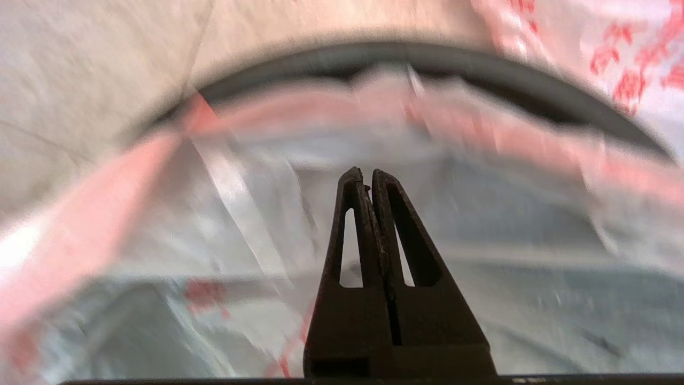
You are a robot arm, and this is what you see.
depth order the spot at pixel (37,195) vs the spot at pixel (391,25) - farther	the spot at pixel (37,195)
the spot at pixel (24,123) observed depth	39.3 cm
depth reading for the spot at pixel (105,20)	36.2 cm
